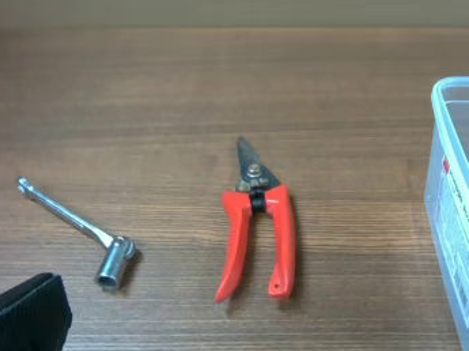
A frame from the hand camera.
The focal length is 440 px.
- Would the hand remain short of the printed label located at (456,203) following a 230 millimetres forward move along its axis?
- No.
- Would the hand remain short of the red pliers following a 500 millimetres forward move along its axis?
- No.
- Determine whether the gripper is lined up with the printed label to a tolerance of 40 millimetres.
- No.
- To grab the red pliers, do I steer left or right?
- Left.
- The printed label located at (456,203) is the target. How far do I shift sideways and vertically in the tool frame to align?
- 90 millimetres right; 57 millimetres down.
